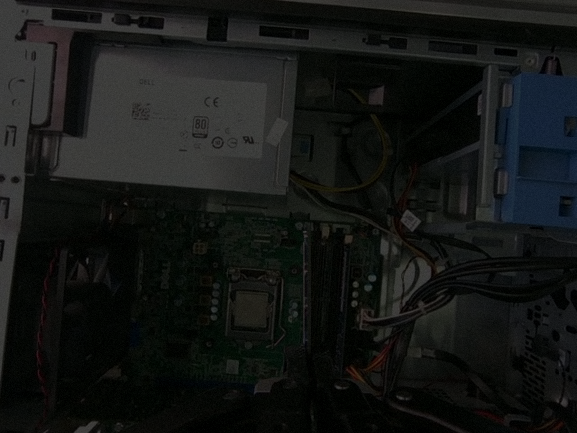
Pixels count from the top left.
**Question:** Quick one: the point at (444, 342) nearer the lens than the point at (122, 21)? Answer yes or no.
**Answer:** no

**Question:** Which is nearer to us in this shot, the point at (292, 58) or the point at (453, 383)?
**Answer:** the point at (292, 58)

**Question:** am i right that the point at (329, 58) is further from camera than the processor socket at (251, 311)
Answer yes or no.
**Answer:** no

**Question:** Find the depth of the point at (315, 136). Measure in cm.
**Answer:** approximately 35.2cm

